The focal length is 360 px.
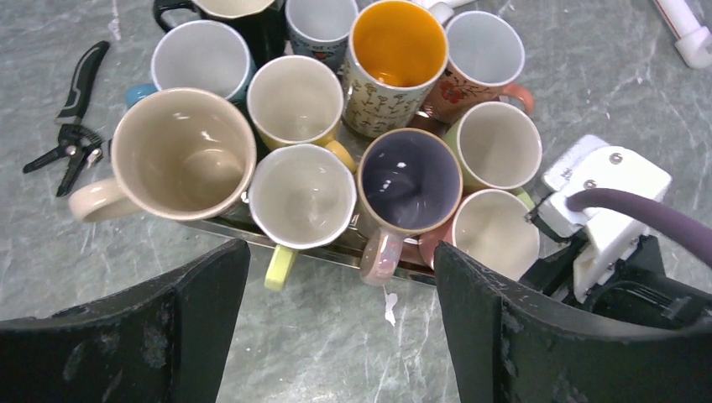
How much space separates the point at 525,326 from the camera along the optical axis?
0.231ft

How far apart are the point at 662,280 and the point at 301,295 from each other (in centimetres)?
29.3

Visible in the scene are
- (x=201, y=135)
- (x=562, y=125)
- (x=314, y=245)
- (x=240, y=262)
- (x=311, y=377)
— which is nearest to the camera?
(x=240, y=262)

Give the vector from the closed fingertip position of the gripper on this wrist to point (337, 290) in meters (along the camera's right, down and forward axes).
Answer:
(-0.013, 0.073, 0.234)

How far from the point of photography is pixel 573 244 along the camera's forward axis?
7.83 inches

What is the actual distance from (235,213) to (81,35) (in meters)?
0.268

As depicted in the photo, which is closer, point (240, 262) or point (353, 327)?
point (240, 262)

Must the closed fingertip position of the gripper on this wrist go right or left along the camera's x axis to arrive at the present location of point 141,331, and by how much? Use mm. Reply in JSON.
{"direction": "left", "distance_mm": 39}

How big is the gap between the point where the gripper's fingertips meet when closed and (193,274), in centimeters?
6.2

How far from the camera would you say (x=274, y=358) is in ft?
1.193

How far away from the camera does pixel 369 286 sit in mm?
388

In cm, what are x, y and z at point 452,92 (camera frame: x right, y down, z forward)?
(9.4, -10.7, 34.8)

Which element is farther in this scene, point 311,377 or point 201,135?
point 311,377

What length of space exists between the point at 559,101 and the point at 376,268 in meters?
0.344

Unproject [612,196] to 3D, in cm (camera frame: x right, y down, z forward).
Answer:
(10.3, -0.3, 14.3)

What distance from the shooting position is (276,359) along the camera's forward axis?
364 millimetres

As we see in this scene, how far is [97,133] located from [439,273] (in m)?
0.405

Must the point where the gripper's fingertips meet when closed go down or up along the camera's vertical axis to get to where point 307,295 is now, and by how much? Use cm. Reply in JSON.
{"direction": "down", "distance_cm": 7.9}

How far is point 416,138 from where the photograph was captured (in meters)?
0.300

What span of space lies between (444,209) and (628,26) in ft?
1.435

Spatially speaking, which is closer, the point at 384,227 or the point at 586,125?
the point at 384,227

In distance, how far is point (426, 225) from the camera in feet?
0.958

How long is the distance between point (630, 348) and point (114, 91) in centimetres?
48.1

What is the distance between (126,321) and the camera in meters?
0.070

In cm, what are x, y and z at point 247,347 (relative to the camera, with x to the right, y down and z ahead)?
(-10.8, 14.4, 36.3)

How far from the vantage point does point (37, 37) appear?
395 millimetres

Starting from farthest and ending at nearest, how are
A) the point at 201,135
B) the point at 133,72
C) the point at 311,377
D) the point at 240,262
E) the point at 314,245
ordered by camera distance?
the point at 133,72 → the point at 311,377 → the point at 201,135 → the point at 314,245 → the point at 240,262
